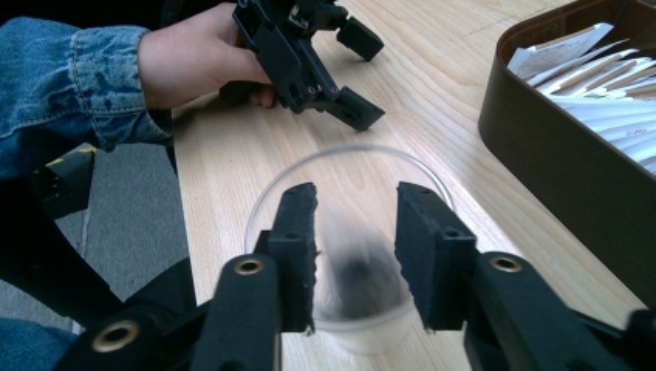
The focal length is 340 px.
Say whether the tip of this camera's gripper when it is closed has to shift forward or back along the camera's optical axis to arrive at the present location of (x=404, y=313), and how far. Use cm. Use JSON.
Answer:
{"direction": "forward", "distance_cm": 6.8}

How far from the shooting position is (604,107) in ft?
0.57

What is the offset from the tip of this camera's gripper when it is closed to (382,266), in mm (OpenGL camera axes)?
(24, -41, -85)

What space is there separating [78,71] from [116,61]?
26 mm

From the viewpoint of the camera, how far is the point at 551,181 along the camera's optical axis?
19.0 cm

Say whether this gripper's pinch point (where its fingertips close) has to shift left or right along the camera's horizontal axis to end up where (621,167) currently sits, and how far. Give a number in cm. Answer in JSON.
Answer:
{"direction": "right", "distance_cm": 12.0}

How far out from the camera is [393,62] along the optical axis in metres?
0.32

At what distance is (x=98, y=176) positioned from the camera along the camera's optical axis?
153.7cm

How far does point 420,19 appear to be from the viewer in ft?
1.16

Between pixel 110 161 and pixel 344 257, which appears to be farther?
pixel 110 161

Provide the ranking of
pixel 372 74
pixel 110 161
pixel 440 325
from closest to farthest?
pixel 440 325
pixel 372 74
pixel 110 161

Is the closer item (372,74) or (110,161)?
(372,74)

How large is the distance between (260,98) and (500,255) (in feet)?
0.86

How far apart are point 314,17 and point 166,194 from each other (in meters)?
1.32

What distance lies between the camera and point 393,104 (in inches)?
11.06

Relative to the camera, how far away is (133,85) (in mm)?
240

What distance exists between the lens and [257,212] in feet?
0.78

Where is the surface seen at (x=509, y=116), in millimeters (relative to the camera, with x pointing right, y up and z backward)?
(110, 41, -202)

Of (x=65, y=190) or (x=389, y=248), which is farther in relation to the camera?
(x=65, y=190)

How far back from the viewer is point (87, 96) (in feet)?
0.77

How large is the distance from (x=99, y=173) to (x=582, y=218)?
1.81 m

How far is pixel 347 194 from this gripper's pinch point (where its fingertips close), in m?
0.12

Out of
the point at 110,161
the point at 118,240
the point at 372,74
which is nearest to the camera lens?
the point at 372,74

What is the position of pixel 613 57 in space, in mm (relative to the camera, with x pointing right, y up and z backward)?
(181, 80, -211)

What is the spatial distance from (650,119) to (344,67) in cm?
23.0

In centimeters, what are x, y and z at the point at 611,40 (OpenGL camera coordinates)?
(20.8, 10.6, -24.4)

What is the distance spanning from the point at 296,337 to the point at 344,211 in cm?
8.4
